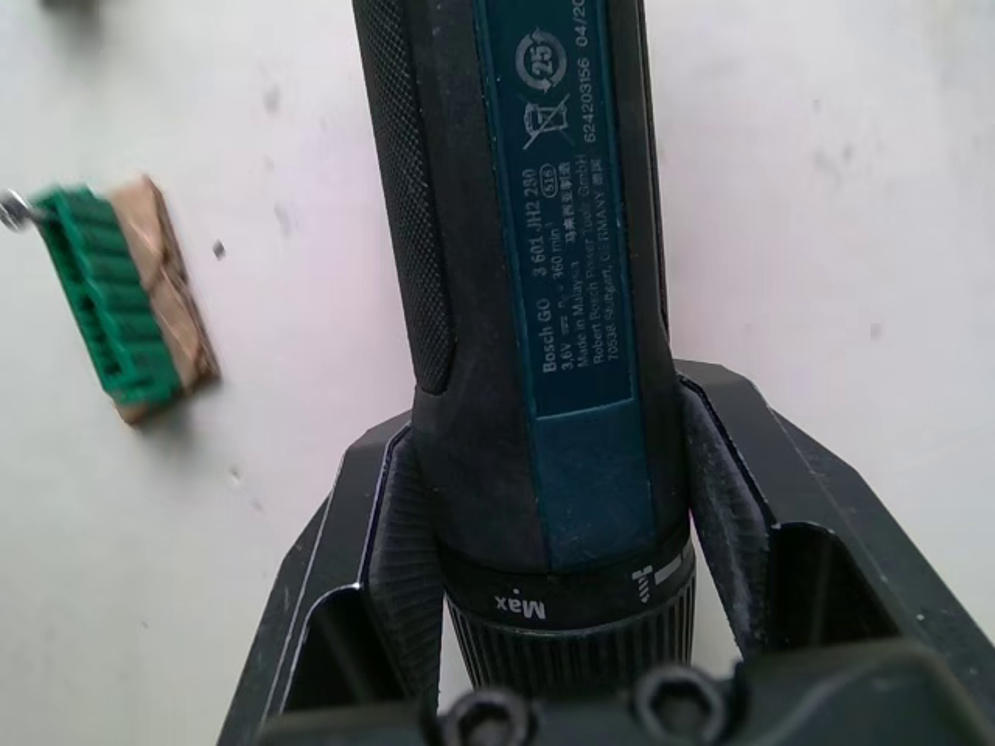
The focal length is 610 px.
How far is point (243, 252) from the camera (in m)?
0.119
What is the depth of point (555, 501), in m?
0.076
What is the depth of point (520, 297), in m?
0.070
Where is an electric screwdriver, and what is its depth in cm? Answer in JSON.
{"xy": [513, 109], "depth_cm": 6.6}
